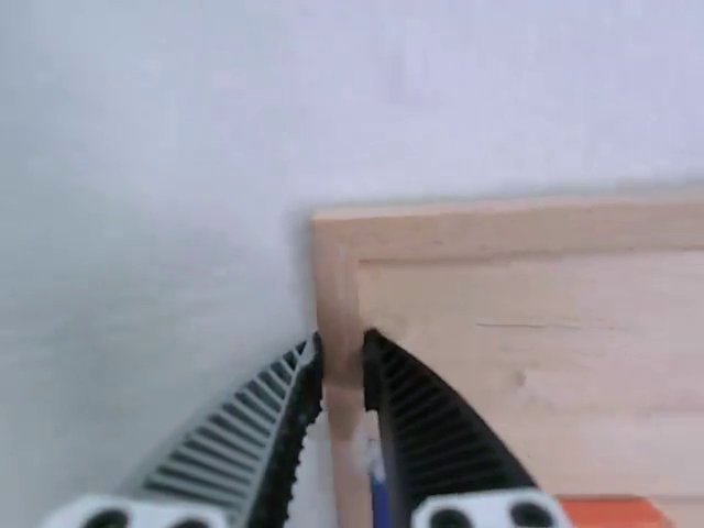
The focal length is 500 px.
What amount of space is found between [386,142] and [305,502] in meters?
0.102

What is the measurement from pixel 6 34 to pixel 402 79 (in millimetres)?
74

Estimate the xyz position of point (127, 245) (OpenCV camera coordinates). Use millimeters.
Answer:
(-48, -4, 107)

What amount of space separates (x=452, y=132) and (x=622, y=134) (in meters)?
0.032

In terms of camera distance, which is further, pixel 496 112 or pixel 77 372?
pixel 77 372

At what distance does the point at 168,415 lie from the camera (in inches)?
4.91

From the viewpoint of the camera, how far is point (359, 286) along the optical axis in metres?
0.113

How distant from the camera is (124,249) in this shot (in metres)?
0.107

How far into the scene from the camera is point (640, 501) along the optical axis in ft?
0.431

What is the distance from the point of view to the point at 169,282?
0.110 meters

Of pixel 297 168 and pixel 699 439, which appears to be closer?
pixel 297 168

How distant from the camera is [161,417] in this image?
12.5cm

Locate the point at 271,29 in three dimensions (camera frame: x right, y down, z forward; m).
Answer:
(-0.014, -0.042, 0.089)

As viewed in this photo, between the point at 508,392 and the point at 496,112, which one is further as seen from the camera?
the point at 508,392

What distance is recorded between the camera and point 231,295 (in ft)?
0.363

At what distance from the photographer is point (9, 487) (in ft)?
0.451

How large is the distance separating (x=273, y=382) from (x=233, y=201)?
0.039 meters

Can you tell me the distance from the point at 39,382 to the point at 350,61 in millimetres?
106

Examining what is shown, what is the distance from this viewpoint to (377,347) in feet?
0.372

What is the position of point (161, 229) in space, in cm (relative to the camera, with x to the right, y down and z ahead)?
(-4.0, -0.7, 10.5)
